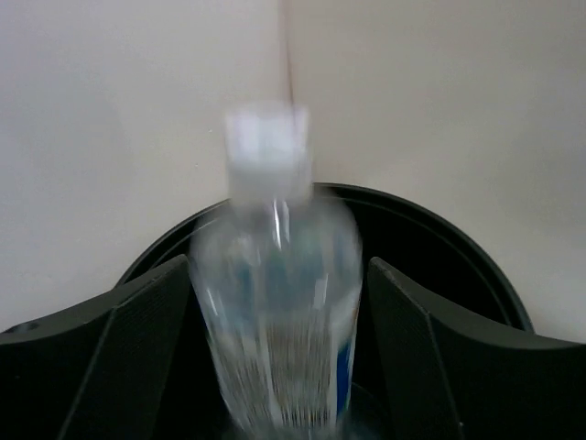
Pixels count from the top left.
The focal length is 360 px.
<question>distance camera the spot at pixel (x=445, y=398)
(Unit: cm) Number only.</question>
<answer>7.4</answer>
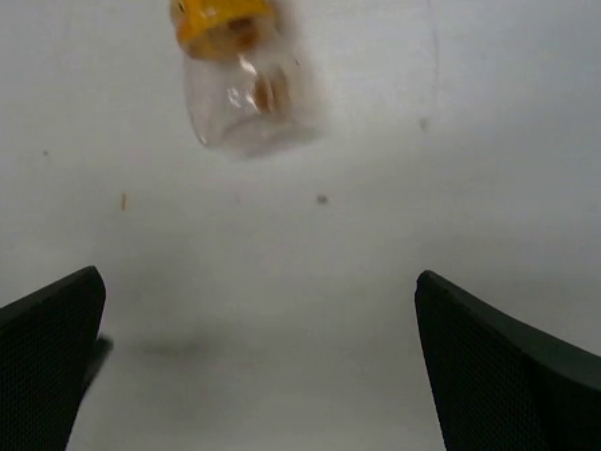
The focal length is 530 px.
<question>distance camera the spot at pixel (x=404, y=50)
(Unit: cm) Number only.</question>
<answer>29.8</answer>
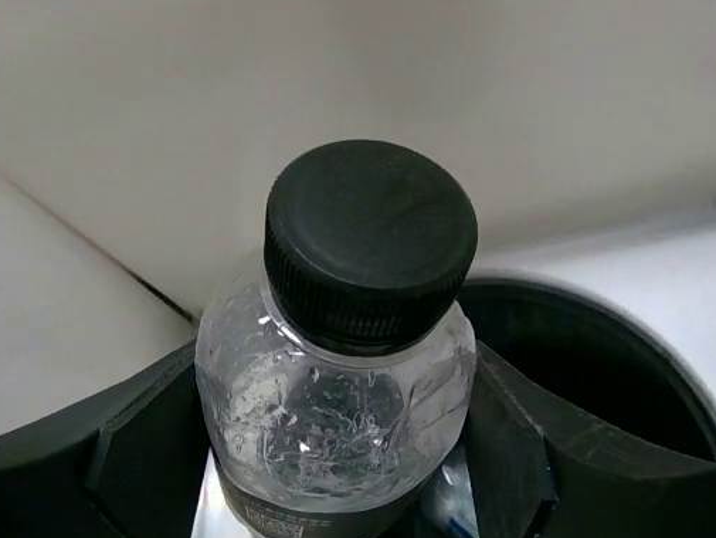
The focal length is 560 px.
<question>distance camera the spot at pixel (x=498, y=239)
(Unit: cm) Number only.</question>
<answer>63.8</answer>
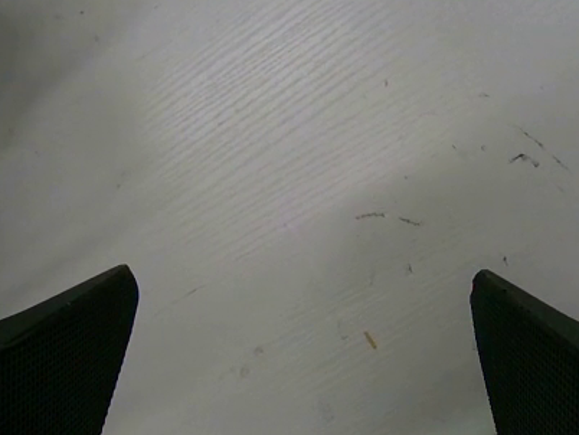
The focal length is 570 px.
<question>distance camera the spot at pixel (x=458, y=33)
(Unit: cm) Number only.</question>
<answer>29.4</answer>
